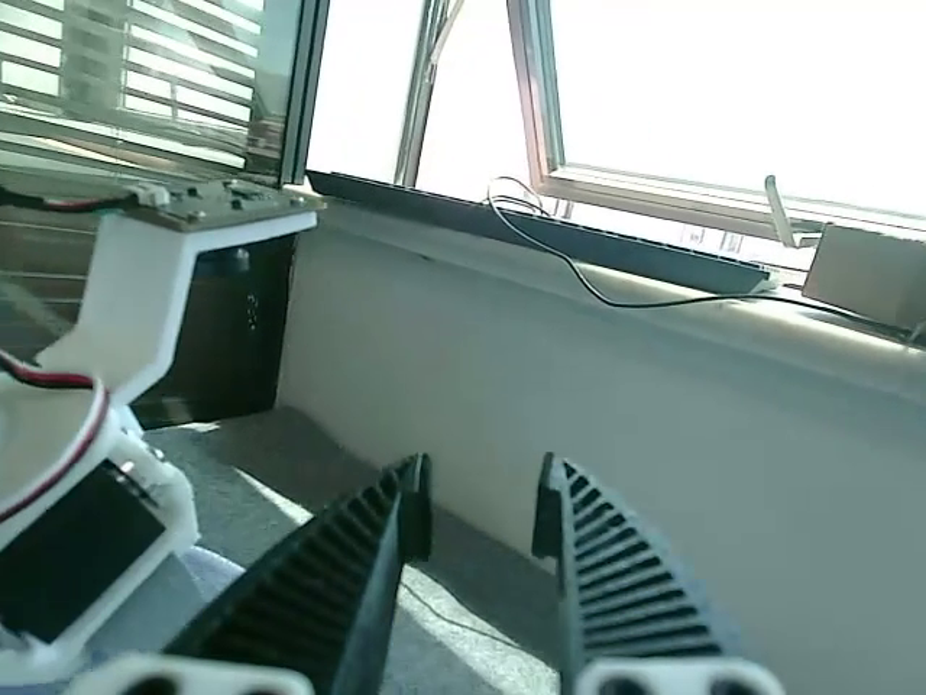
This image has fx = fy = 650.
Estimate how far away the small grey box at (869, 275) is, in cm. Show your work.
Real size ≈ 5.0 cm
Edges: (862, 314), (878, 233)
Apparent size = √((878 - 862)² + (314 - 233)²) = 83 px
Depth = focal length · real size / apparent size = 650 · 5.0 / 83 = 39.2 cm
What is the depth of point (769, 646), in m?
0.45
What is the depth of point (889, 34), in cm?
64.9
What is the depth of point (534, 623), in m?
0.50
